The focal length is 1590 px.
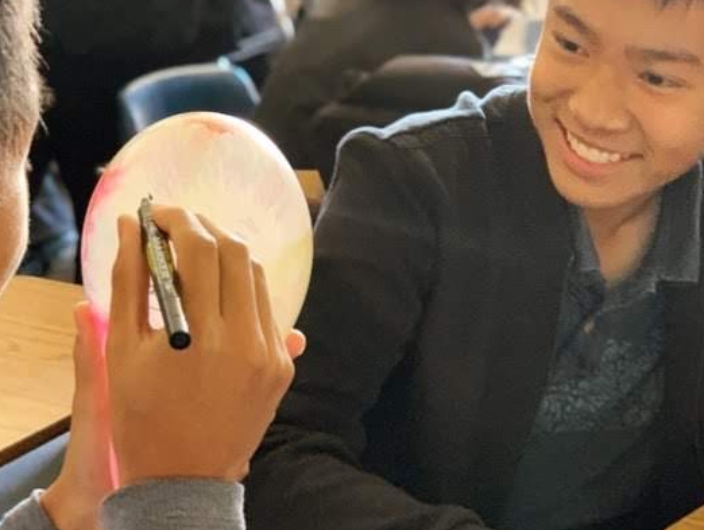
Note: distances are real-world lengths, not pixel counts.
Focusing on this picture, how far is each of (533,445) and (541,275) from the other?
0.17 metres

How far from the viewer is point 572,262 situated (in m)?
1.50

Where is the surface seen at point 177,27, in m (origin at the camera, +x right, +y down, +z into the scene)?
(-0.34, -0.47, 3.12)

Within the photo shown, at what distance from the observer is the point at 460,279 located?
1472mm

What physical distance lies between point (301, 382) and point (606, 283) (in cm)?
34

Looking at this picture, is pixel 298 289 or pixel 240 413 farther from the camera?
pixel 298 289

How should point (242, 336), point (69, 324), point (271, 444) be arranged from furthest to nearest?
1. point (69, 324)
2. point (271, 444)
3. point (242, 336)

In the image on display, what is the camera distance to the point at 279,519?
128cm

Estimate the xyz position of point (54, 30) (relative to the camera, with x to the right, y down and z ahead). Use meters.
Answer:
(-0.57, -0.45, 3.02)

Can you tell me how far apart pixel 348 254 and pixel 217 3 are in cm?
193

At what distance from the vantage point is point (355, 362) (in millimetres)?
1409

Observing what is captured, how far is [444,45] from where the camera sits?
2977mm

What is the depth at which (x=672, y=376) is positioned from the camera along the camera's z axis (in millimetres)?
1537

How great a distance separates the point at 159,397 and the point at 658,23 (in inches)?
30.1

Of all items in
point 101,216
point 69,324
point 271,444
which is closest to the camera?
point 101,216

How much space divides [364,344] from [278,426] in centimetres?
11

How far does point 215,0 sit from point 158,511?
2.45 meters

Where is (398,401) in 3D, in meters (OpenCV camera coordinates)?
(0.04, 0.13, 1.52)

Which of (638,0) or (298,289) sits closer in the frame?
(298,289)

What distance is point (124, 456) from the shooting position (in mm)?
911

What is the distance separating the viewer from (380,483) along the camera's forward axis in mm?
1303

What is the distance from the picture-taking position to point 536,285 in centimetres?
148

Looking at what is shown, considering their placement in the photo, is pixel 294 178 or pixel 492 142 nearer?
pixel 294 178
